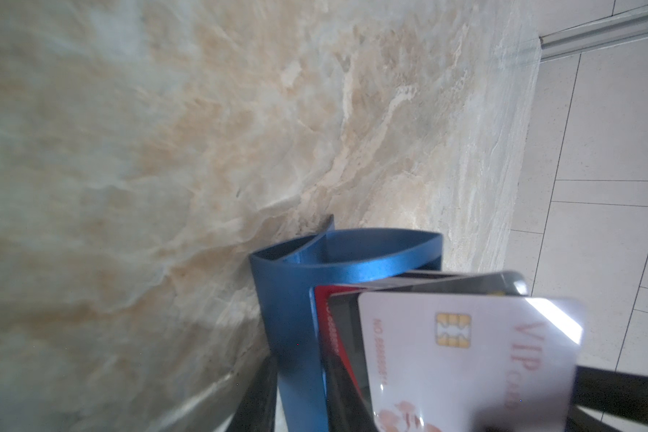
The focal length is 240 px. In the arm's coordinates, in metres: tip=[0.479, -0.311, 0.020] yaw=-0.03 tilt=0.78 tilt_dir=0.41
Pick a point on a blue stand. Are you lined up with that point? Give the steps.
Blue stand: pixel (287, 317)
Spot straight below the gripper: (298, 367)
Error right in the picture ≈ -0.010 m
Error up in the picture ≈ 0.026 m
Picture right, in the arm's axes = (cos(yaw), sin(yaw)) = (cos(-0.03), sin(-0.03)) = (1.000, -0.030)
Picture up, in the arm's axes = (-sin(yaw), cos(yaw)) = (0.030, 1.000)
Move = error right * picture right + error up * picture up = -0.010 * (1.000, -0.030) + 0.026 * (0.030, 1.000) = (-0.009, 0.026) m
New position = tip + move = (0.479, -0.311) + (-0.009, 0.026) = (0.470, -0.285) m
Length of the move = sqrt((-0.009)^2 + 0.026^2) = 0.028 m
Lined up (within 0.02 m)? 0.028 >= 0.02, so no
